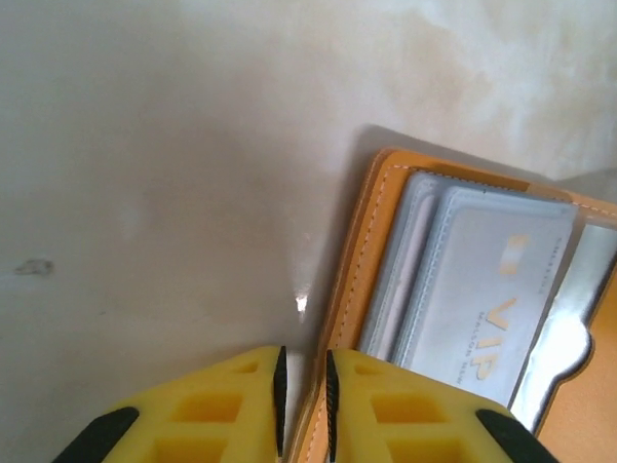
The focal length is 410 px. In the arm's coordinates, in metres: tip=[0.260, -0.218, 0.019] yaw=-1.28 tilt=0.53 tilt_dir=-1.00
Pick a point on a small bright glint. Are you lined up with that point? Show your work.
Small bright glint: pixel (302, 303)
Spot straight below the gripper: (295, 352)
Offset right in the image ≈ 0.002 m
Offset up in the image ≈ 0.013 m
Image right, in the arm's axes = (cos(yaw), sin(yaw)) = (cos(-1.28), sin(-1.28)) = (0.287, -0.958)
Image up, in the arm's axes = (-sin(yaw), cos(yaw)) = (0.958, 0.287)
Move = offset right · image right + offset up · image up = 0.002 · (0.287, -0.958) + 0.013 · (0.958, 0.287) = (0.013, 0.002) m
Goal = tip + move = (0.260, -0.218) + (0.013, 0.002) = (0.273, -0.216) m
Length of the move = √(0.013² + 0.002²) = 0.013 m
Lined up (within 0.02 m)? 0.013 < 0.02, so yes
